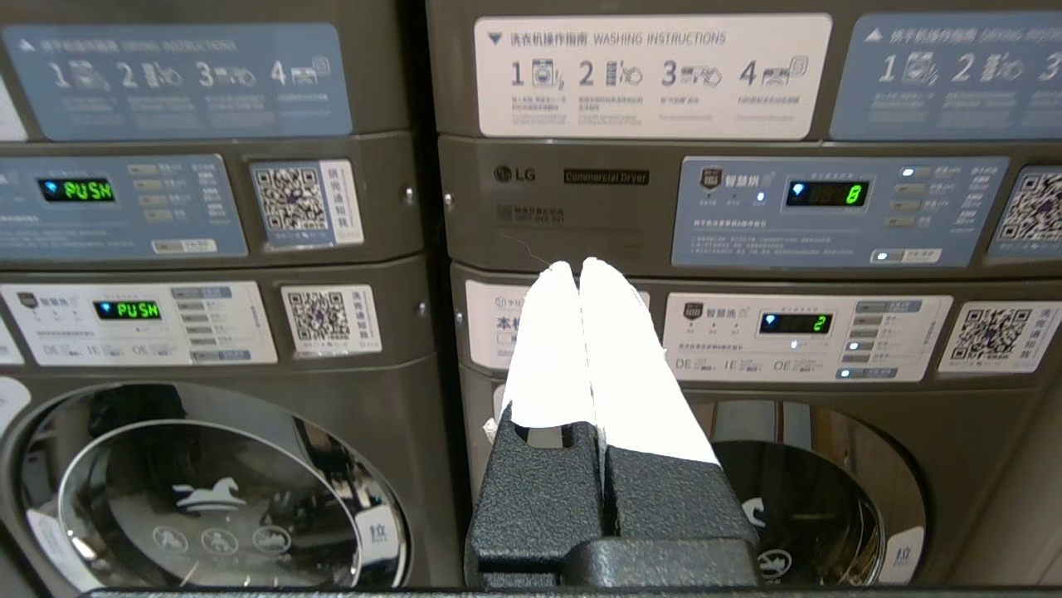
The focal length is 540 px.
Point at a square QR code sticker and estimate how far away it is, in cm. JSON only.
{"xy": [333, 322], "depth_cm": 60.6}
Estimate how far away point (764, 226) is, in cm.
49.5
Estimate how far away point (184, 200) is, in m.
0.528
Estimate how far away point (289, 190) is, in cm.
53.3
